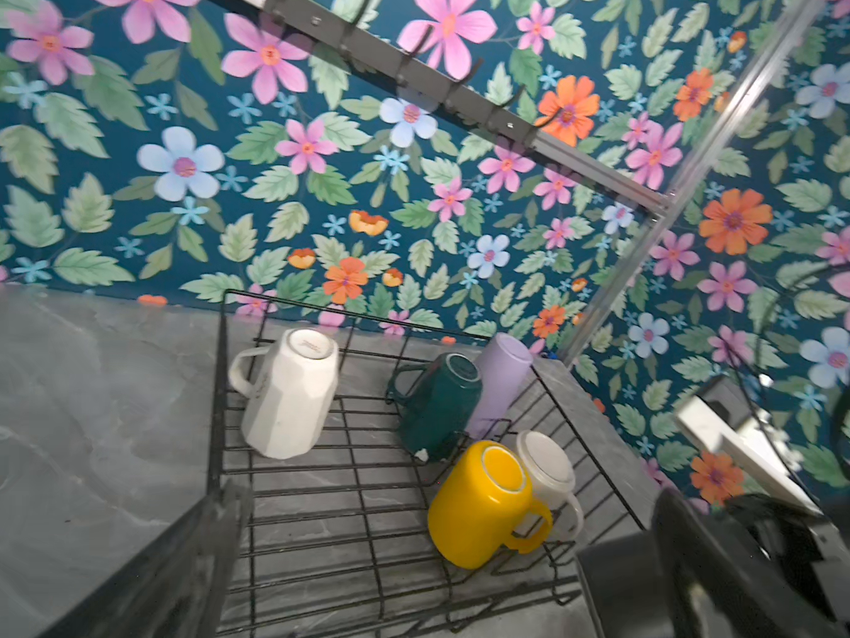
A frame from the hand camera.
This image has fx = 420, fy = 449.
Give me the range from the camera to the lilac tumbler.
=> ~57.0 centimeters
closest to cam between the white mug at (293, 390) and the dark green mug at (440, 400)?
=> The white mug
Find the true width of the white mug at (293, 390).
=> ~9.0 centimeters
